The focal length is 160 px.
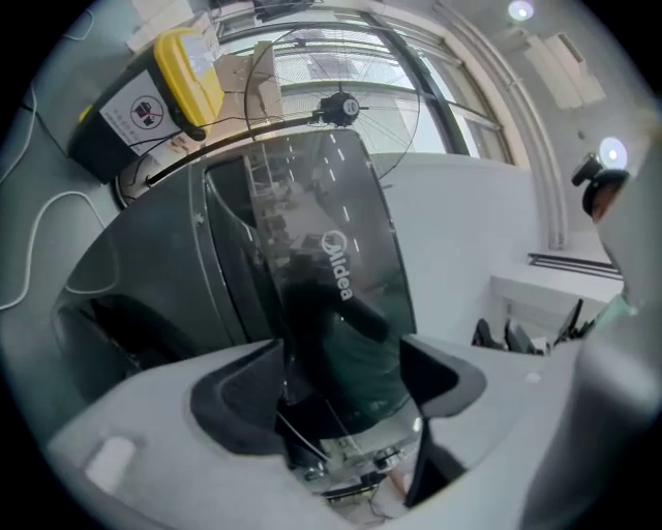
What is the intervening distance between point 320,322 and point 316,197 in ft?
0.266

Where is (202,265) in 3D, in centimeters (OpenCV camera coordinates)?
(-7.8, 0.2, 7.4)

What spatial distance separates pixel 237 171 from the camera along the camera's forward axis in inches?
3.41

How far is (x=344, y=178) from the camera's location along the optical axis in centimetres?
10.3

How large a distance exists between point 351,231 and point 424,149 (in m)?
1.790

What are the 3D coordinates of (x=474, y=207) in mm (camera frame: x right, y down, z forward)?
(1171, -466, 1037)

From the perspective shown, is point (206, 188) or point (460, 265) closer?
point (206, 188)

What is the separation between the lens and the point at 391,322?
0.110 meters

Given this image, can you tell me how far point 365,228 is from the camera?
0.106m

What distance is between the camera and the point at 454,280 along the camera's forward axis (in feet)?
3.444

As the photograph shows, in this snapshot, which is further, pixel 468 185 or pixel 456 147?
pixel 456 147

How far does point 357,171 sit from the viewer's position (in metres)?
0.105

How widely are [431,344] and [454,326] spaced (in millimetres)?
1508

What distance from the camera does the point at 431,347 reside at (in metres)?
0.062

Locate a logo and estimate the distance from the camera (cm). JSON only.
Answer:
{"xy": [335, 280], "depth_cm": 10.0}

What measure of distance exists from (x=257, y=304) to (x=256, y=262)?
0.024 meters

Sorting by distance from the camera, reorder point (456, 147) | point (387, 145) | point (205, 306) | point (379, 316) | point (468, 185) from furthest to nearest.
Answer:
1. point (456, 147)
2. point (468, 185)
3. point (387, 145)
4. point (379, 316)
5. point (205, 306)

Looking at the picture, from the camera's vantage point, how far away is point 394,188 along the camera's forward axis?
2.896 ft
